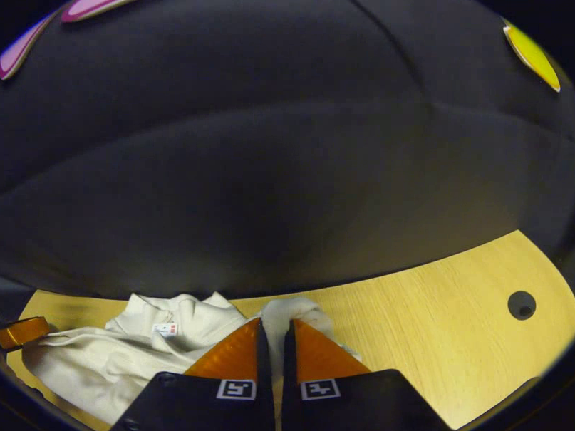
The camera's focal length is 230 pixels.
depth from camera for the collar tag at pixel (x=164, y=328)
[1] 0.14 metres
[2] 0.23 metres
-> [2]
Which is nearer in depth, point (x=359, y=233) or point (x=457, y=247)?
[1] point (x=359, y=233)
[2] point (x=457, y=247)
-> [1]
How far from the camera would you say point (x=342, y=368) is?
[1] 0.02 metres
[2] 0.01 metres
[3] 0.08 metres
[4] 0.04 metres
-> [3]
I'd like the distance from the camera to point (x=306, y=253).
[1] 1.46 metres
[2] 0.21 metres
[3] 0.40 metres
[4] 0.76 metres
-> [2]
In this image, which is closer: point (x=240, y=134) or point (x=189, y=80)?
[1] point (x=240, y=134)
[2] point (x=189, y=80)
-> [2]
